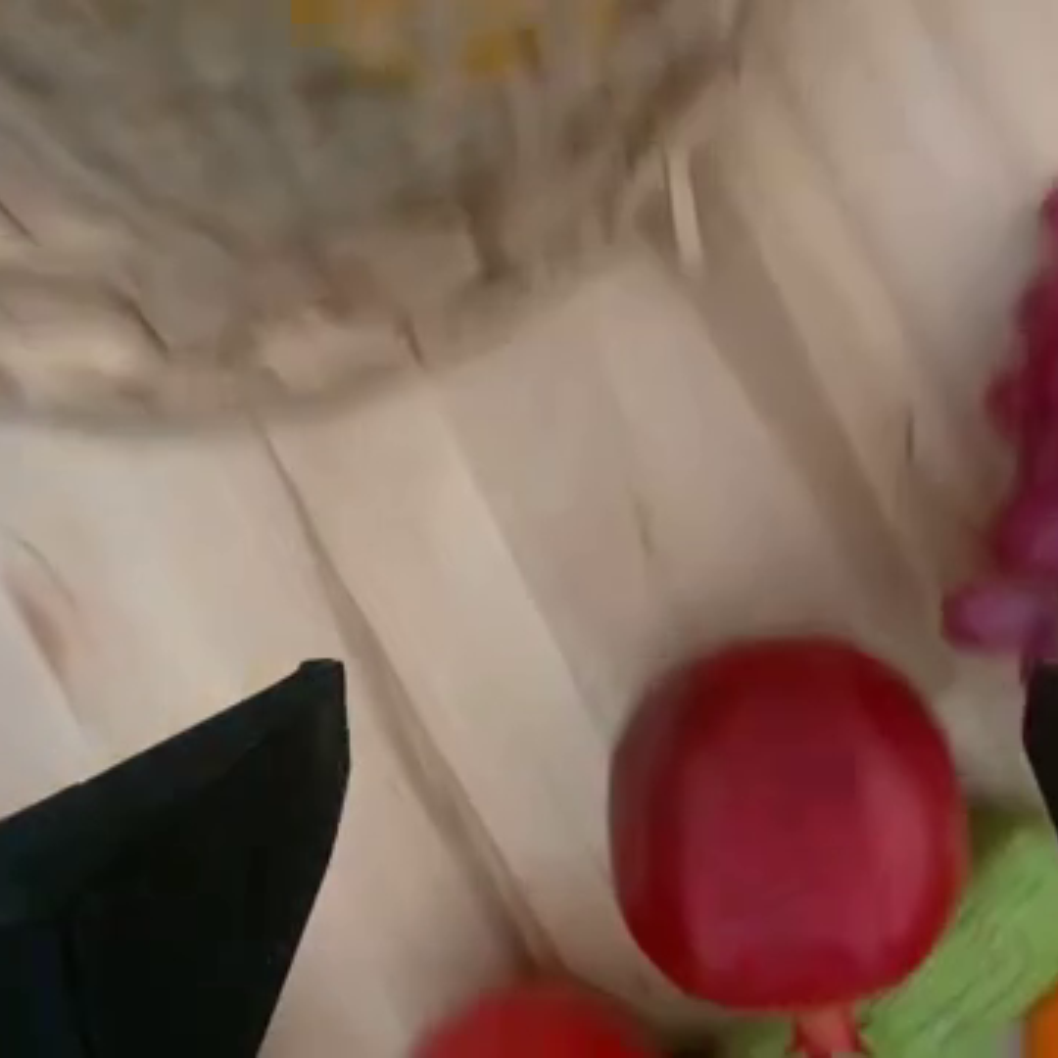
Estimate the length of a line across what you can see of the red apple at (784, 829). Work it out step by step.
True span ≈ 8.0 cm
Edge pixels: (701, 997), (871, 655)
Span in the image = √((871 − 701)² + (997 − 655)²) = 382 px
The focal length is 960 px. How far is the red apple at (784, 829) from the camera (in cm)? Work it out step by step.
Depth = focal length × true span / span in the image = 960 × 8.0 / 382 = 20.1 cm
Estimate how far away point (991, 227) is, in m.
0.237
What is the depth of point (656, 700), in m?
0.250
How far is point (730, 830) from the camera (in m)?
0.191
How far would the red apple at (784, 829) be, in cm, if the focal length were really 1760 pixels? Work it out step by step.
Depth = focal length × true span / span in the image = 1760 × 8.0 / 382 = 36.9 cm
